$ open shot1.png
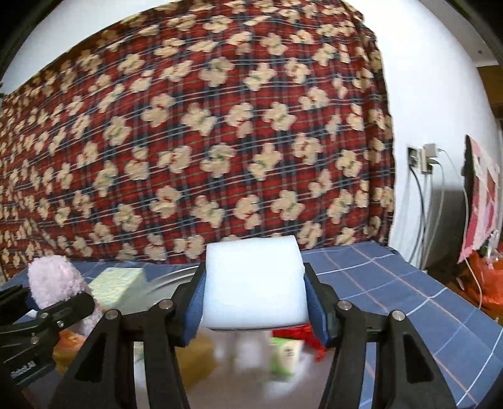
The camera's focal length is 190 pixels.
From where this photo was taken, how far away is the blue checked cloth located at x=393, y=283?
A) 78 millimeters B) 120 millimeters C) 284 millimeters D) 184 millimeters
C
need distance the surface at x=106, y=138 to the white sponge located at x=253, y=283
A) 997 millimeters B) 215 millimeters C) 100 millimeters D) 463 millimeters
D
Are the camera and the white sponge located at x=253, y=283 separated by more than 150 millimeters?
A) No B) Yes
A
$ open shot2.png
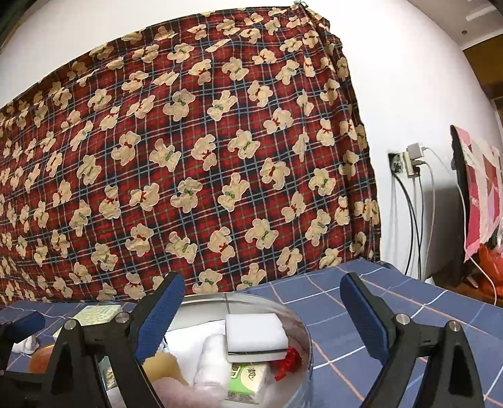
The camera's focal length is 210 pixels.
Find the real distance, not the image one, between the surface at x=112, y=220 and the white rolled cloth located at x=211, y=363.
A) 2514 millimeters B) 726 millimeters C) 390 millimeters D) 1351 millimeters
C
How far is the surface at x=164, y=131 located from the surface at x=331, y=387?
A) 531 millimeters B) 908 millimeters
A
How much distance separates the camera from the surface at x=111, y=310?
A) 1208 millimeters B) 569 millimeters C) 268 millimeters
C
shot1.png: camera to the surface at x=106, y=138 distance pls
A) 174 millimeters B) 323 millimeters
B
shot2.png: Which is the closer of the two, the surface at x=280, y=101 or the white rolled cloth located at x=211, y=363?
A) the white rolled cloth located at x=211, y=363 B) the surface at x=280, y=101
A
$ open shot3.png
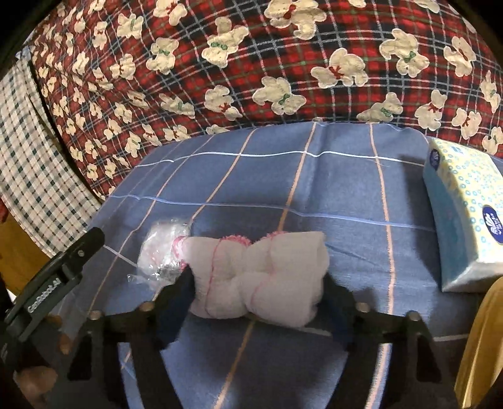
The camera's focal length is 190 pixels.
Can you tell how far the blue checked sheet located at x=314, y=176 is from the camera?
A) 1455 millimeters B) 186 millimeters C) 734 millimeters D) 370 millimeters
B
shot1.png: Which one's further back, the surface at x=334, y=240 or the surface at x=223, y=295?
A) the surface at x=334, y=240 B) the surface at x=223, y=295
A
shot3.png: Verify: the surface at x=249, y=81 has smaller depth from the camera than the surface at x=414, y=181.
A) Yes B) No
B
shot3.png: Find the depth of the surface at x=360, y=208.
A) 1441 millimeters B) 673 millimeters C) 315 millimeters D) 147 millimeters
D
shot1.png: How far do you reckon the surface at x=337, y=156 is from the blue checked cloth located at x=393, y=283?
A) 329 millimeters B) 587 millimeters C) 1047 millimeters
A
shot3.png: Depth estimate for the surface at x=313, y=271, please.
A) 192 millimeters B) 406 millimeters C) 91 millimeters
C
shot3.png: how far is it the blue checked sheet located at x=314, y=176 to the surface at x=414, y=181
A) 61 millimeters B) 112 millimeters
B
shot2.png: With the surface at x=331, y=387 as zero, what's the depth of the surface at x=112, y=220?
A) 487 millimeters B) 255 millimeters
B
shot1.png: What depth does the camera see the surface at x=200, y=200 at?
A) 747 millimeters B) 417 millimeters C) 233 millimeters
B
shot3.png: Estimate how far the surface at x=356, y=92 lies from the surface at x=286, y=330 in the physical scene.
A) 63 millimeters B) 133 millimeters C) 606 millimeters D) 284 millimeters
D
